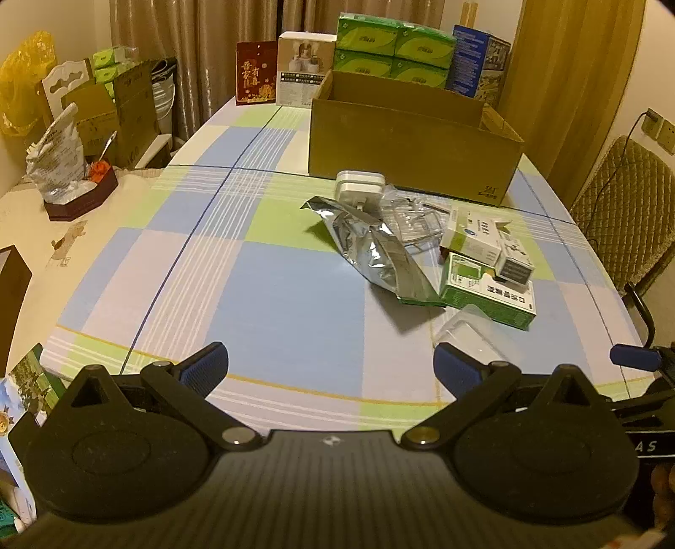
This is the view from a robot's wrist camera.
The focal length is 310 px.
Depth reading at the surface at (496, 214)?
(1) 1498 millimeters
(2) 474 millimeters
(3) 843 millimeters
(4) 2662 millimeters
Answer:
2
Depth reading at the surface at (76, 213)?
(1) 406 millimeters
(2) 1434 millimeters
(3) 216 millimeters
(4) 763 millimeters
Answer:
4
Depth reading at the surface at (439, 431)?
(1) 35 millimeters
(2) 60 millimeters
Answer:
2
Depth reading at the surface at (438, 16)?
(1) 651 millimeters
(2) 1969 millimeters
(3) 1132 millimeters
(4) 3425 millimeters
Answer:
3
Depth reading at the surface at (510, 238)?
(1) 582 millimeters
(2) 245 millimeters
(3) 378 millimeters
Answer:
3
